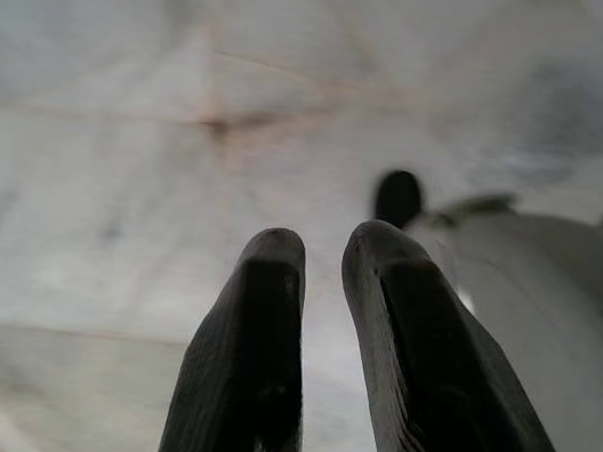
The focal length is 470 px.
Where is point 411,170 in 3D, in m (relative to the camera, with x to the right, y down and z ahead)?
(0.149, -0.076, 0.627)

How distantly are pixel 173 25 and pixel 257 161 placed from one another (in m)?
0.228

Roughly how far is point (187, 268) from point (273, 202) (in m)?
0.158

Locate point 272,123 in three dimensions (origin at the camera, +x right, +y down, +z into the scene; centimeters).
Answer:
(-4.0, -14.1, 63.1)

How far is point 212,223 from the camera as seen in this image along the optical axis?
65.4cm

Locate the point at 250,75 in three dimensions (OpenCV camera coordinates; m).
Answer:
(-0.070, -0.206, 0.623)

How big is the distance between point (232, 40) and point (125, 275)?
0.371m

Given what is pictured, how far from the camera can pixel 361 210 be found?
2.091 ft

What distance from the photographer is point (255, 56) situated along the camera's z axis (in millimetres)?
619

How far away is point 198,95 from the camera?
0.636 m

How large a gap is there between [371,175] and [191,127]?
26.0 cm

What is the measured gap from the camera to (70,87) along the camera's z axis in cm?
73.5

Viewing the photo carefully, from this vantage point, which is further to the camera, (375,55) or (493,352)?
(375,55)

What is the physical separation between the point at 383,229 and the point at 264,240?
2.4cm

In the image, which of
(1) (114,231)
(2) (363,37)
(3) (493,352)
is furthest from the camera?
(1) (114,231)

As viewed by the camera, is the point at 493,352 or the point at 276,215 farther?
the point at 276,215

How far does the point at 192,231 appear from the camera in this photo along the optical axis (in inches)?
25.90

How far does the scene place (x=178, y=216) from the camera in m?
0.658

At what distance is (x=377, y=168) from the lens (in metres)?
0.629

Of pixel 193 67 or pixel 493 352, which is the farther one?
pixel 193 67

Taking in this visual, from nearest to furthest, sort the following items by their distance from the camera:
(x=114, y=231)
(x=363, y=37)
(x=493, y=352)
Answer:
(x=493, y=352) < (x=363, y=37) < (x=114, y=231)

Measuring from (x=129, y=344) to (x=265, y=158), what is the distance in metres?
0.345

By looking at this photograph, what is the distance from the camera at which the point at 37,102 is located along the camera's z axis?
0.766m
